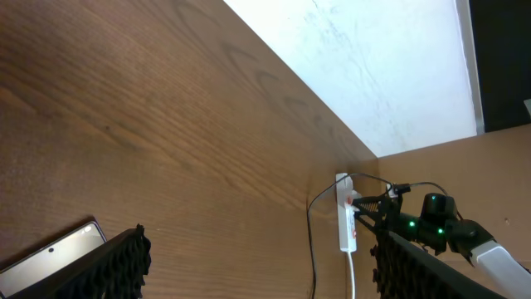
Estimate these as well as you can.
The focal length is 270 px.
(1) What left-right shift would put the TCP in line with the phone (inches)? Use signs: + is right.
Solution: -7.7
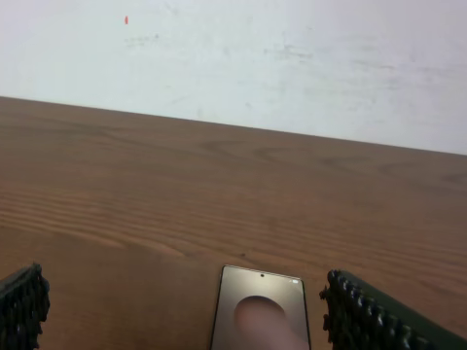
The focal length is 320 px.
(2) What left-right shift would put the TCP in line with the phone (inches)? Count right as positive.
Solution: 2.3
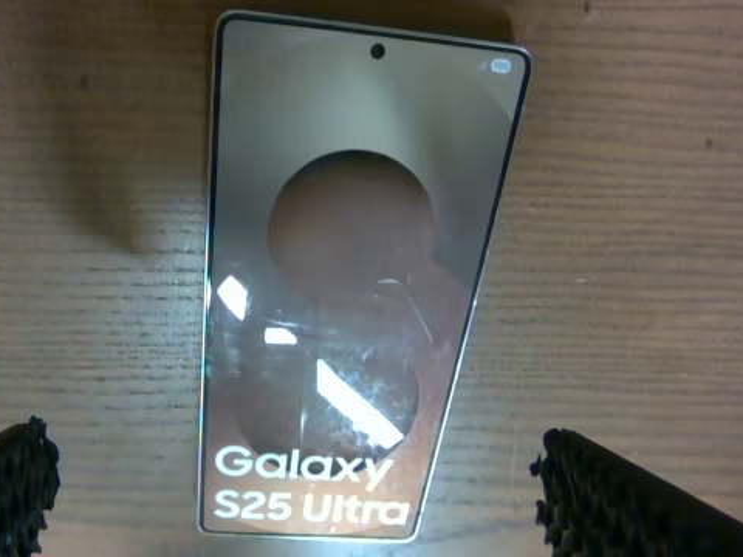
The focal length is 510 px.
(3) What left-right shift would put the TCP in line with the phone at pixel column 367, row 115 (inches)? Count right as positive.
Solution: 0.6
